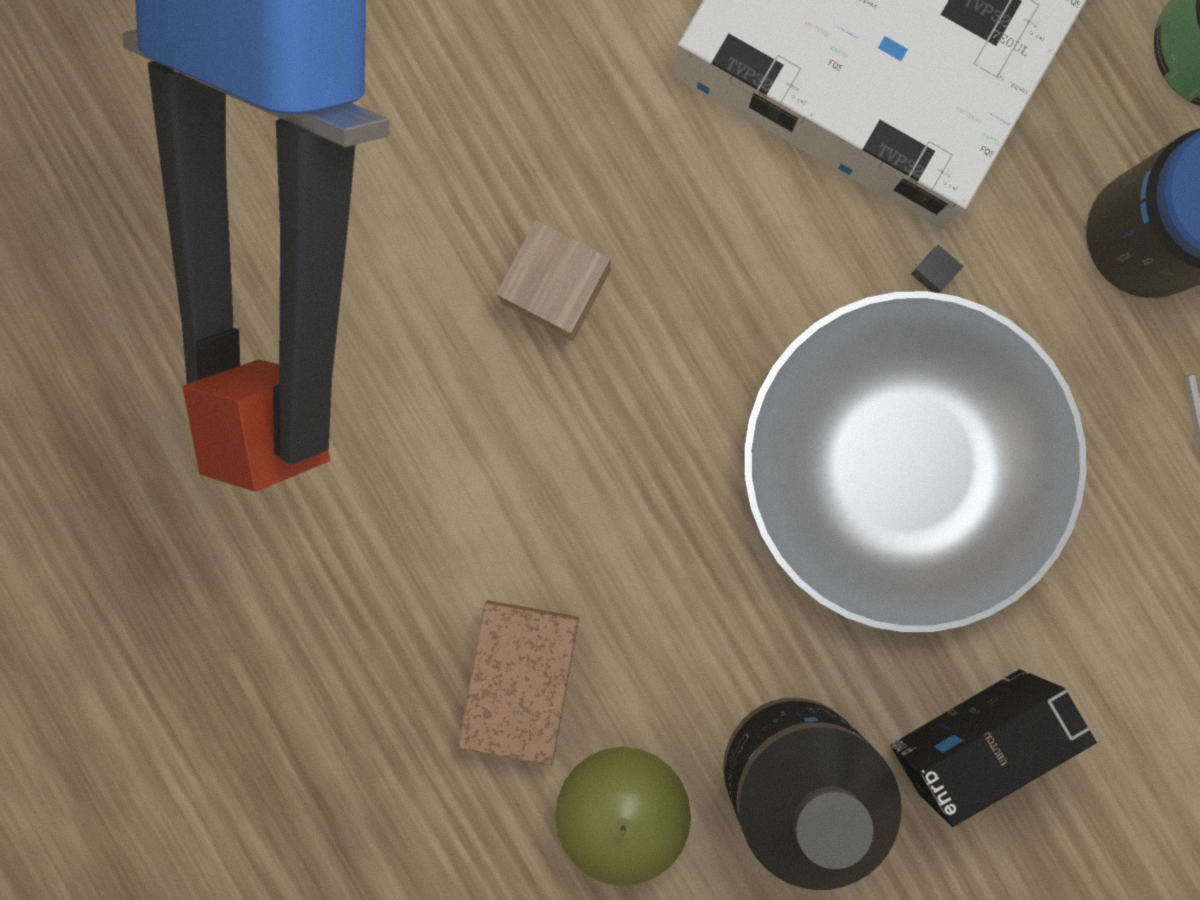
Operator: distance from camera to the block at (554, 280)? Measure in cm. Just the number.
Robot: 77.3
Operator: I'd like the distance from the camera to the box at (992, 745). Measure in cm. Just the number.
Robot: 72.0
Operator: For this image, determine the depth of the bowl at (915, 461). Measure in cm. Just the number.
Robot: 80.4
Operator: Compute the depth of the bottle at (811, 794) in camera coordinates. Measure in cm. Just the number.
Robot: 65.9
Operator: Give me the range from the camera to pixel (195, 643). Measure in cm. Just the number.
Robot: 80.9
Operator: What's the distance to pixel (1044, 214) from the camera position? Measure in cm. Just the number.
Robot: 81.1
Operator: Let me know the depth of pixel (212, 493). Measure in cm. Just the number.
Robot: 81.1
